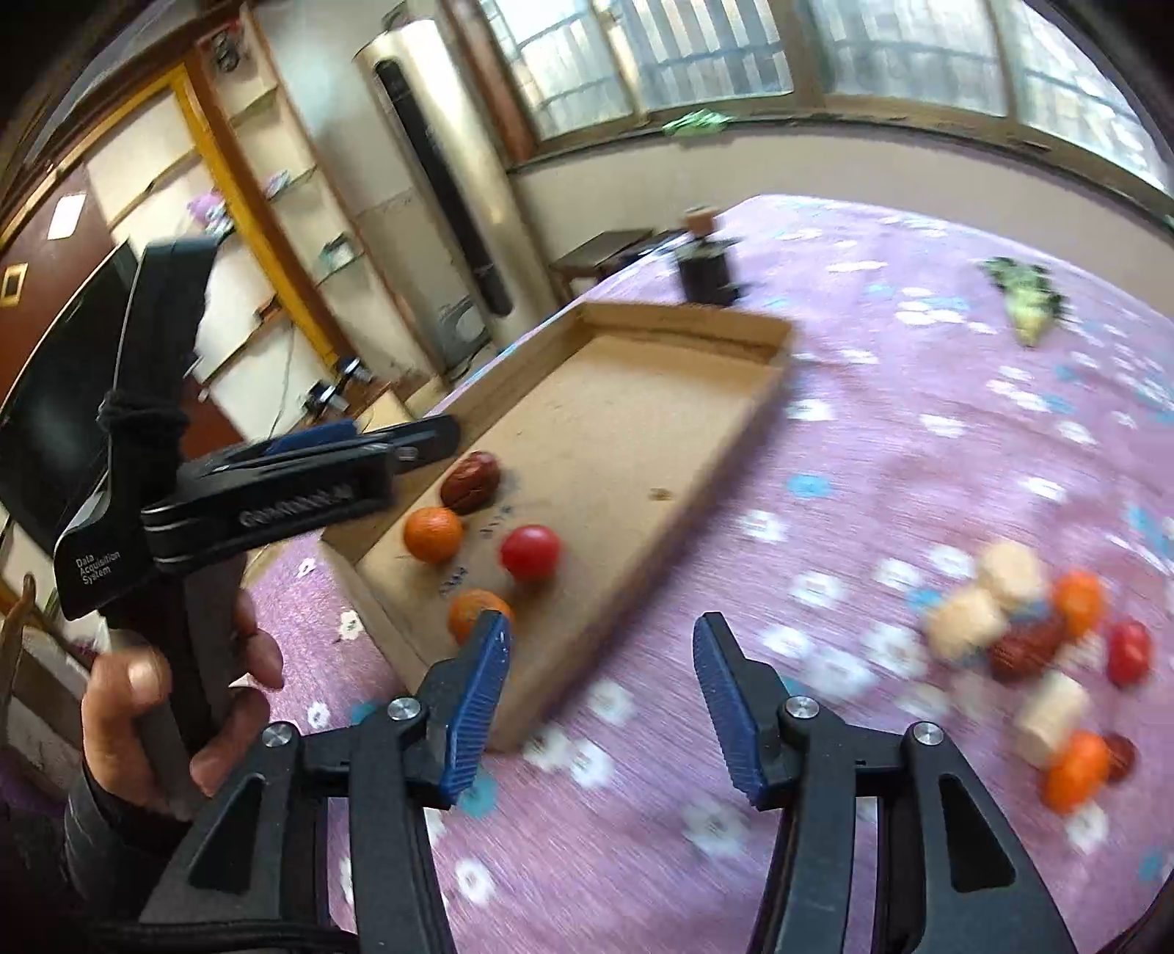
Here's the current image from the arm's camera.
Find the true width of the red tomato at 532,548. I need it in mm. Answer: The red tomato at 532,548: about 30 millimetres.
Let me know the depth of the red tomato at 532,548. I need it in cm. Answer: 22.1 centimetres from the camera.
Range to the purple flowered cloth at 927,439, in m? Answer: It's roughly 0.214 metres from the lens.
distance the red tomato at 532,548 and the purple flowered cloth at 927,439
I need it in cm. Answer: Looks like 23.5 centimetres.
